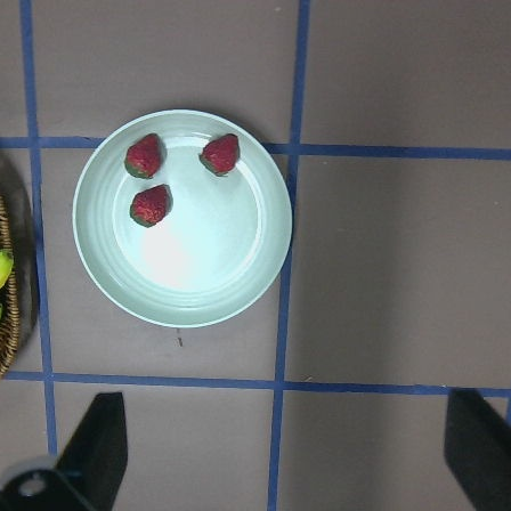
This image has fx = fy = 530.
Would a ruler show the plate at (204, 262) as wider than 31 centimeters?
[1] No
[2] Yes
1
